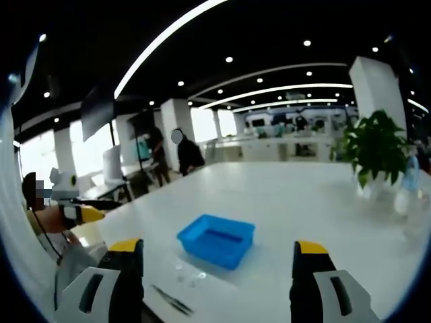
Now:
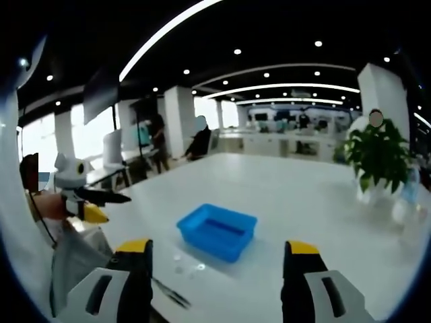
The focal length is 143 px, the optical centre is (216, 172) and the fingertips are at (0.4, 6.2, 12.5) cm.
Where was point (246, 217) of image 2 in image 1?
[244, 224]
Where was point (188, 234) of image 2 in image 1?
[188, 245]
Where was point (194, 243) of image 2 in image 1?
[195, 253]
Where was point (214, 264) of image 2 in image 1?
[215, 272]
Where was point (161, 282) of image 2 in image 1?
[163, 291]
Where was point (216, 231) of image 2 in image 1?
[215, 240]
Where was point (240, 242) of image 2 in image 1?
[239, 249]
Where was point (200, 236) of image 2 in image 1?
[200, 246]
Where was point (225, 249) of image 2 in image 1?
[225, 257]
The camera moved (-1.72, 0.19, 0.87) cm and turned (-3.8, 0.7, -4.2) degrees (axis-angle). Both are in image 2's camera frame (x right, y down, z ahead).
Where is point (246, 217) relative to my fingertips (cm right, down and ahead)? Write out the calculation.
Match in image 1: (244, 224)
Lens distortion: small
With the camera's turn undone = (244, 224) rotated by (3.8, -0.7, 4.2) degrees = (238, 215)
Parallax in x = 238 − 246 = -8 px, too small to triangulate
Depth by eye ≈ 34.1 cm
Right of the camera ≈ 7.5 cm
Down from the camera ≈ 11.1 cm
From the fingertips = (right, down, depth) − fingertips = (7.5, 11.1, 34.1) − (0.4, 6.2, 12.5) = (7.1, 4.9, 21.6) cm
Is that point where the fingertips would close? no
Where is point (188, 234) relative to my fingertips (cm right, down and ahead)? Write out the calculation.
Match in image 1: (188, 245)
Lens distortion: too large to triangulate
Depth by eye ≈ 31.8 cm
Right of the camera ≈ -6.9 cm
Down from the camera ≈ 14.9 cm
From the fingertips = (right, down, depth) − fingertips = (-6.9, 14.9, 31.8) − (0.4, 6.2, 12.5) = (-7.3, 8.7, 19.3) cm
Is that point where the fingertips would close? no
